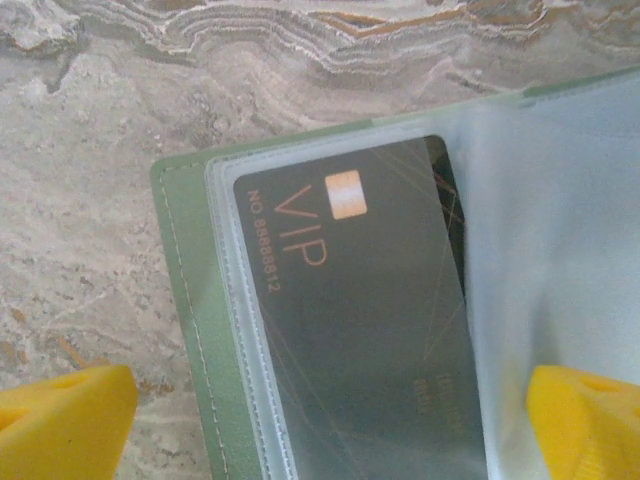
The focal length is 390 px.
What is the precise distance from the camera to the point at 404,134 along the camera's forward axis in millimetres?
99

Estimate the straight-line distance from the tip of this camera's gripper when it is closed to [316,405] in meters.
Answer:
0.005

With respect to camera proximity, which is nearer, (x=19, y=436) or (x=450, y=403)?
(x=19, y=436)

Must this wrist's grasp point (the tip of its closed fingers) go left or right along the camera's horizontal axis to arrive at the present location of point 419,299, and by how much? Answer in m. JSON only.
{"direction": "right", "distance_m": 0.022}

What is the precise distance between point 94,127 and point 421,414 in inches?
4.51

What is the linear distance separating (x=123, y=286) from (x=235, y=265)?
0.033m

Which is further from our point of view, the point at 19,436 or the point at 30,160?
the point at 30,160

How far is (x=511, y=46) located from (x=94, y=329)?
0.139 metres

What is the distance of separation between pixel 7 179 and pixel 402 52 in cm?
11.5

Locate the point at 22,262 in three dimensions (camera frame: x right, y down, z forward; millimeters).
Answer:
(-81, 6, 104)

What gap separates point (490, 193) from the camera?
0.311 ft

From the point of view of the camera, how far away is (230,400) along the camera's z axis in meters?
0.095

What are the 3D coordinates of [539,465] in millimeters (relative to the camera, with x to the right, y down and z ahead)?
(51, 53, 92)

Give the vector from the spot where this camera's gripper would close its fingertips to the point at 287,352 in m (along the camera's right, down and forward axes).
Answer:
(-0.010, -0.008, 0.001)

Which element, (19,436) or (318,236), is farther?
(318,236)

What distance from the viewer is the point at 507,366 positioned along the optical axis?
93 mm

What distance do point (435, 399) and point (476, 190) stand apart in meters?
0.051

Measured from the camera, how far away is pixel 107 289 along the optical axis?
0.104 metres

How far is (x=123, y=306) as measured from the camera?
4.07 inches

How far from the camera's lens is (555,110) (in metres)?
0.098

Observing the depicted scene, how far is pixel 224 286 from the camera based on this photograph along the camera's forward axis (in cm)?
9.6

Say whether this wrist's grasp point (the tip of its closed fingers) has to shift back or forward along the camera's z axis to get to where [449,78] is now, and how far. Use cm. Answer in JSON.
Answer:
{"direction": "forward", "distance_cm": 1.7}

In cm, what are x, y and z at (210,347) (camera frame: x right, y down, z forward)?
(-2.8, 2.6, 9.6)

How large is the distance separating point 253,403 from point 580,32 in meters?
0.136

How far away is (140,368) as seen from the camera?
4.01 inches
